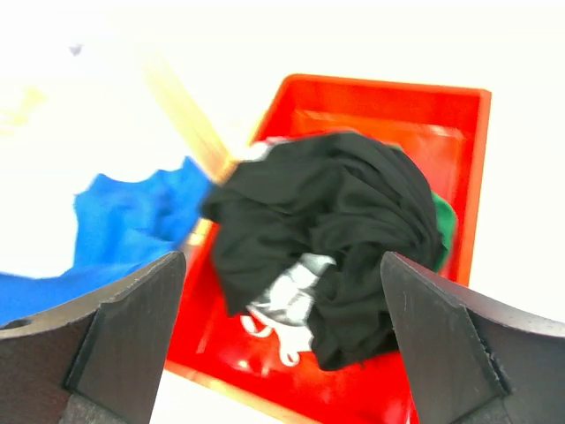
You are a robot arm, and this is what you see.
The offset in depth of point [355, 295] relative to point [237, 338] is -107 mm.
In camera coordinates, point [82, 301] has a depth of 93 mm.
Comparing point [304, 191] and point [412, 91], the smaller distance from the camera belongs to point [304, 191].
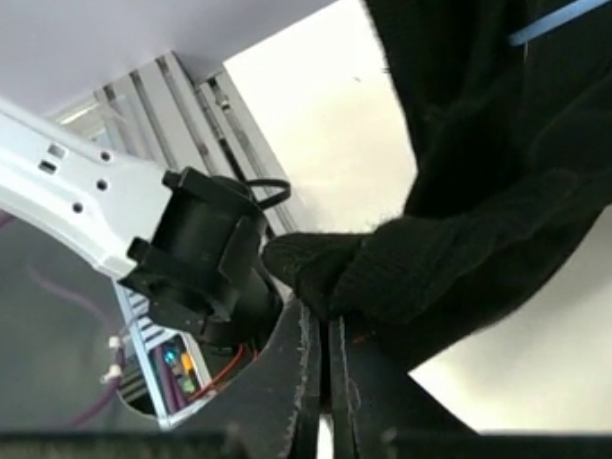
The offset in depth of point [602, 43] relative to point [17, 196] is 116 mm.
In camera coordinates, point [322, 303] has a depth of 134 mm.
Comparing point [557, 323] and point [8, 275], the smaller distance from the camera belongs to point [557, 323].
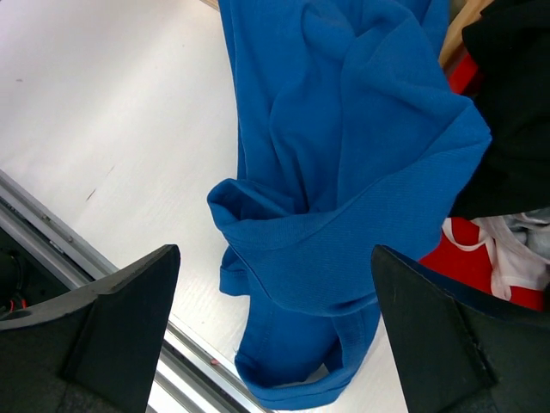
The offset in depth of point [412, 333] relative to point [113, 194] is -254 mm.
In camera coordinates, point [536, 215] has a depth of 228 mm.
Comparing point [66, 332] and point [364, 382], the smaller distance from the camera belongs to point [66, 332].
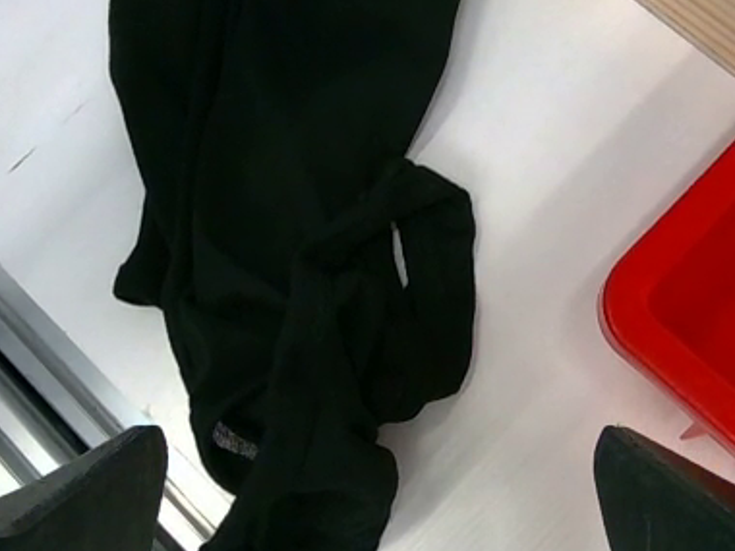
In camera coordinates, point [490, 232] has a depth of 330 mm.
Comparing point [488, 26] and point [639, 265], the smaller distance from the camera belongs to point [639, 265].
